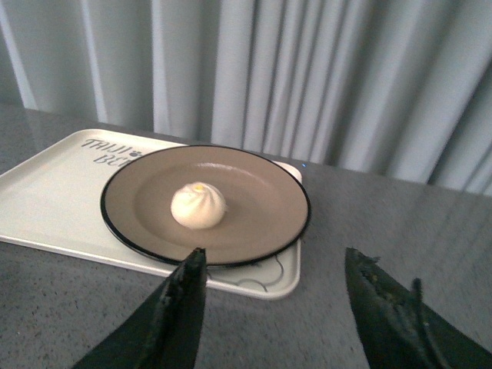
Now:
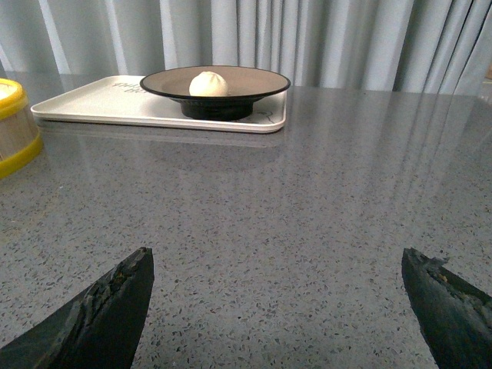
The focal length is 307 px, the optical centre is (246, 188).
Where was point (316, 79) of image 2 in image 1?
[336, 153]
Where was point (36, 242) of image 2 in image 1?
out of view
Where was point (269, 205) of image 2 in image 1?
out of view
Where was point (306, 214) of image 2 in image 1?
out of view
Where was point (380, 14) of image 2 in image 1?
[428, 94]
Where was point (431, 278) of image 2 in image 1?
on the gripper
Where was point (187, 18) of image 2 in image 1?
[185, 69]
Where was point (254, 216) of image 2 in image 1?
out of view
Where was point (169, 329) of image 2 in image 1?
out of view
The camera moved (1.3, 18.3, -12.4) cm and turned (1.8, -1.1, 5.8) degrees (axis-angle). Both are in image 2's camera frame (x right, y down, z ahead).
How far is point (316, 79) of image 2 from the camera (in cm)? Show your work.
In image 1: (336, 153)
Lens distortion: small
Corrected for the turn = (336, 153) rotated by (-1.8, 1.1, -5.8) degrees = (339, 153)
Disparity in y = 153 - 79 = 74 px
Pixels from centre = 153 - 188 = -35 px
Depth = (focal length * move down - pixels from centre * move ahead) / disparity = (307 * 18.3 - (-35) * (-12.4)) / 74 = (5618.1 - 434) / 74 = 5184.1 / 74 = 70.1 cm
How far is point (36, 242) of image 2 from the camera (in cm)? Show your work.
In image 1: out of view, so can't triangulate
Depth by eye: about 21.8 cm
